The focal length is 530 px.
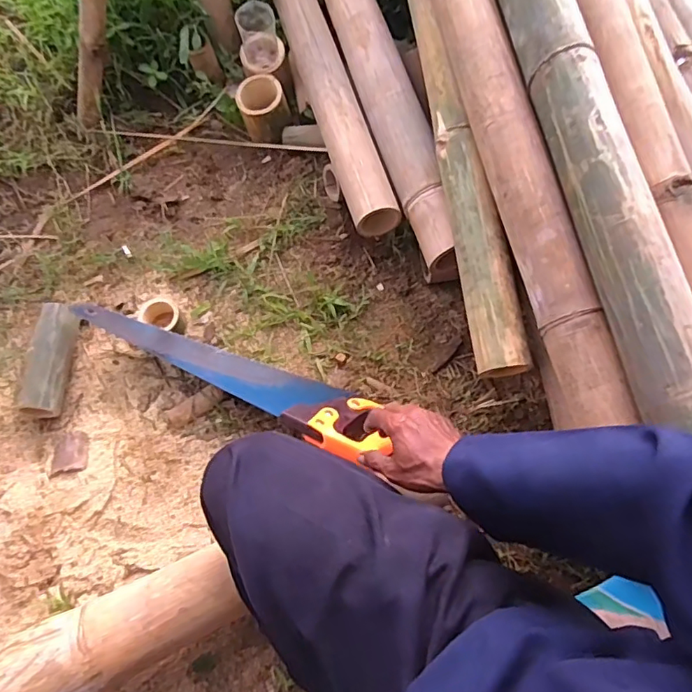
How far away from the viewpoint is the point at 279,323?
835mm

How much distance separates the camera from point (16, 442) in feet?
2.516

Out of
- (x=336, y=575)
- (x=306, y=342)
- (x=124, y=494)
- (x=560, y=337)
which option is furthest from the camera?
(x=306, y=342)

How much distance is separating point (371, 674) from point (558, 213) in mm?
488

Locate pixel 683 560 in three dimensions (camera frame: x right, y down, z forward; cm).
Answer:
(18.1, 11.5, 28.4)

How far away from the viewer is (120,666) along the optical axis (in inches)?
21.59

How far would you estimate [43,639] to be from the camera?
0.548 metres

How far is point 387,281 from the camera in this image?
0.870 meters

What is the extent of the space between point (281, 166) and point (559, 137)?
1.698 ft

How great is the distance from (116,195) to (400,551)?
2.581ft

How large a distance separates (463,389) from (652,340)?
1.082 ft

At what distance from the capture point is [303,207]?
89.9 centimetres

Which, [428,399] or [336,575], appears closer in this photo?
[336,575]

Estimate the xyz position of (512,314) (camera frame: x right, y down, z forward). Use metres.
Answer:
(0.194, -0.037, 0.618)

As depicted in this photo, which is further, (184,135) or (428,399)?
(184,135)

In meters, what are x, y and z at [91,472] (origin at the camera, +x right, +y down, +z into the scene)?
(-0.355, 0.177, 0.739)

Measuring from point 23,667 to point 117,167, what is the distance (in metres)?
0.764

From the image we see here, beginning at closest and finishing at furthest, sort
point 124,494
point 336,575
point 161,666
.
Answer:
1. point 336,575
2. point 161,666
3. point 124,494

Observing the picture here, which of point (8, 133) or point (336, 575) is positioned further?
point (8, 133)

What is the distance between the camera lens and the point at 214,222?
2.995 ft

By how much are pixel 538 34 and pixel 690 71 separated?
1.328 ft

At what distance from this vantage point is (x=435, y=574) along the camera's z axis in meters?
0.432

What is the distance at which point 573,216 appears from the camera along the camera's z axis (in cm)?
57.4
